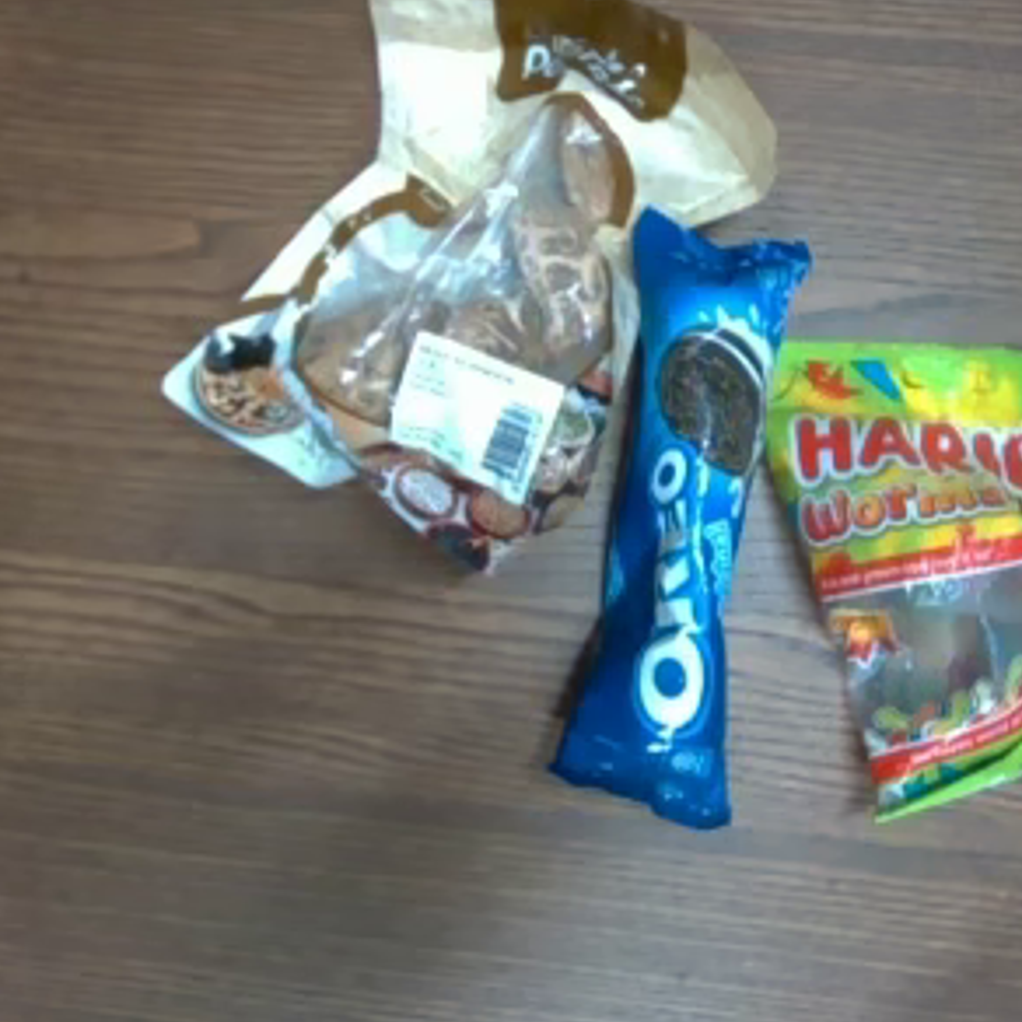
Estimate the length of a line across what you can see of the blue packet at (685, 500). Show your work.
Real size ≈ 18.1 cm
Edges: (640, 801), (723, 251)
Apparent size = √((723 - 640)² + (801 - 251)²) = 556 px
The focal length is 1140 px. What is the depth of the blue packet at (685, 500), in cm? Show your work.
Distance = focal length × real size / apparent size = 1140 × 18.1 / 556 = 37.1 cm
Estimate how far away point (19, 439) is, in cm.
40.4
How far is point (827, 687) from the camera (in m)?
0.395
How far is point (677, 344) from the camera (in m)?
0.366
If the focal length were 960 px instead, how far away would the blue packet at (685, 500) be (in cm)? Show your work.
Distance = focal length × real size / apparent size = 960 × 18.1 / 556 = 31.3 cm
